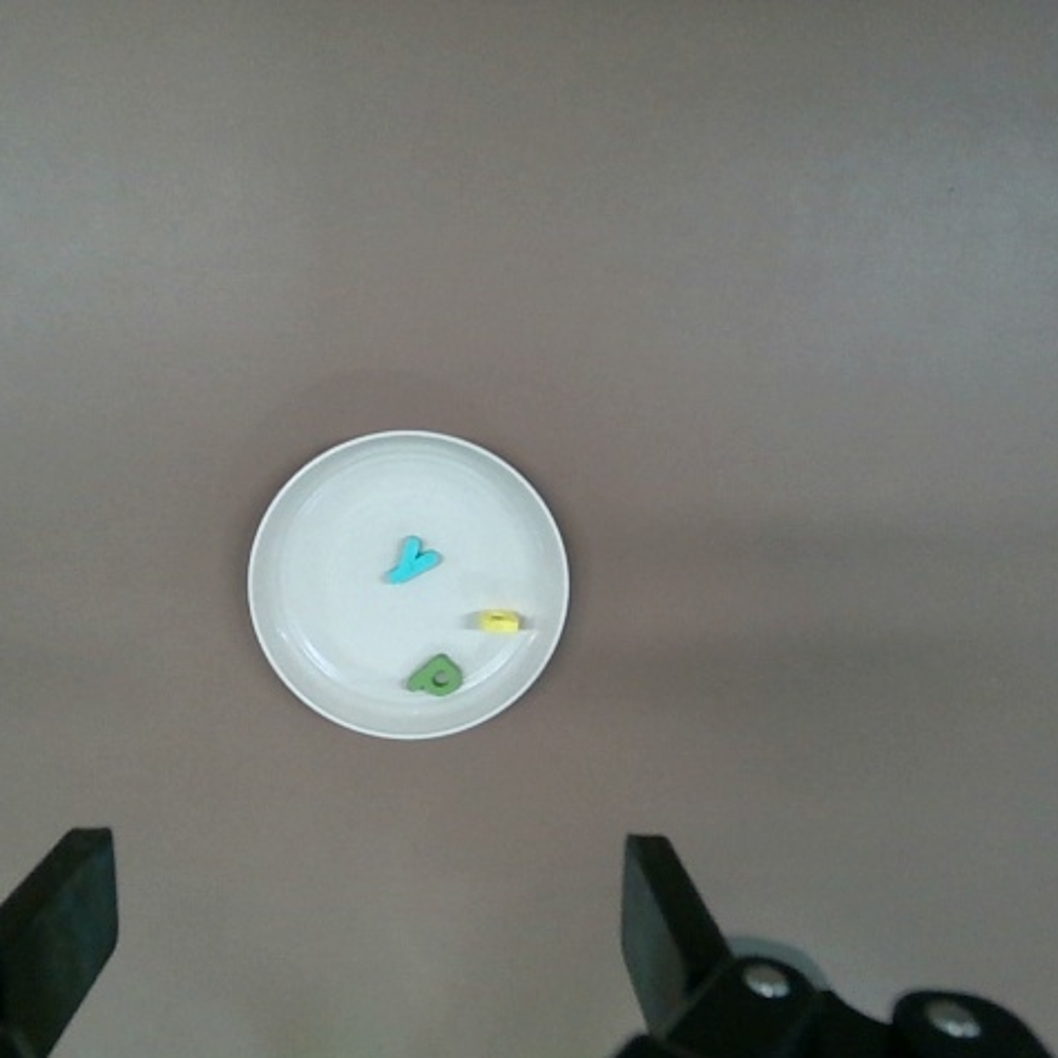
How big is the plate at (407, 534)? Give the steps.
True size ≈ 19.8 cm
Opposite edges: (248, 584), (568, 584)
Size in the image = 568 - 248 = 320 px
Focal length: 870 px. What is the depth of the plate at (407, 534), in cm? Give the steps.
Distance from the camera = focal length × true size / size in the image = 870 × 19.8 / 320 = 53.8 cm
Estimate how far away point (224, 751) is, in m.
0.586
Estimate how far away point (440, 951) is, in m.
0.621
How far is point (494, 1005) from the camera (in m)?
0.632
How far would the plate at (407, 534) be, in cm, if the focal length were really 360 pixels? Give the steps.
Distance from the camera = focal length × true size / size in the image = 360 × 19.8 / 320 = 22.3 cm
